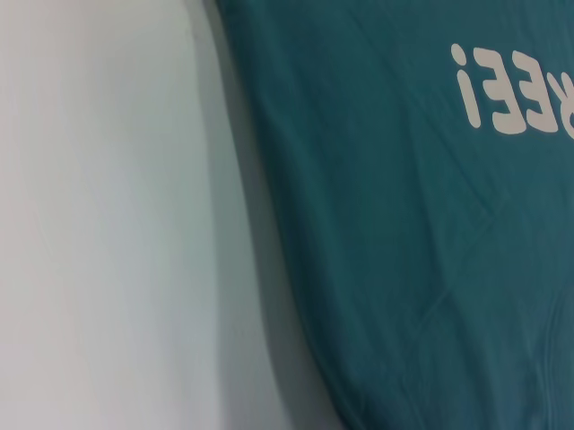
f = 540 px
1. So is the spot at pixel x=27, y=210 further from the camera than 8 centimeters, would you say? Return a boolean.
true
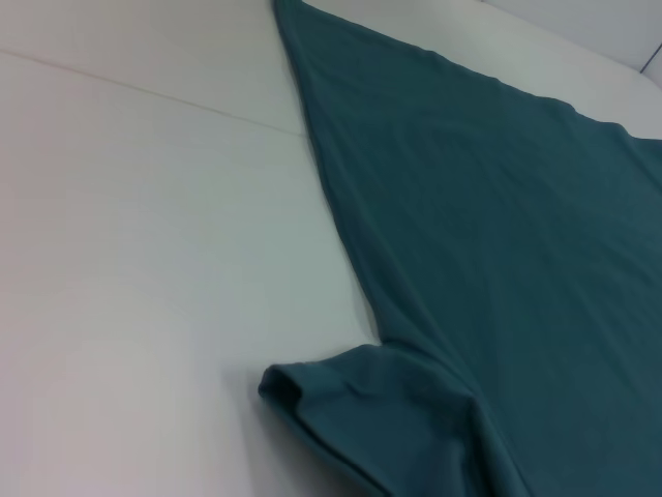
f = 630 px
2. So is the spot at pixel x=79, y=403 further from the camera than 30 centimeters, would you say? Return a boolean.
false
